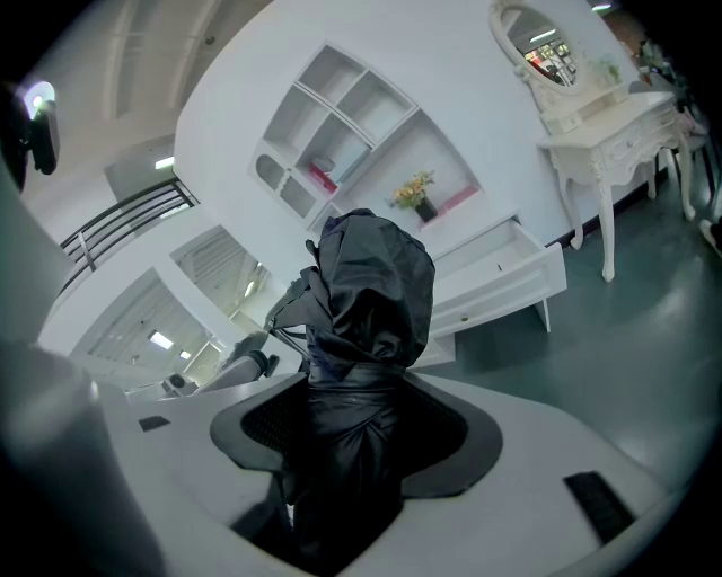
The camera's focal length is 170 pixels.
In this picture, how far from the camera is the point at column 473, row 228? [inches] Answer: 31.0
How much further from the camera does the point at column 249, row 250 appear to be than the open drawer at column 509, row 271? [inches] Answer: 58.6
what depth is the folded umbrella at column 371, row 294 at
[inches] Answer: 3.5
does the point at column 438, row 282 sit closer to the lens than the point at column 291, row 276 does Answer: Yep
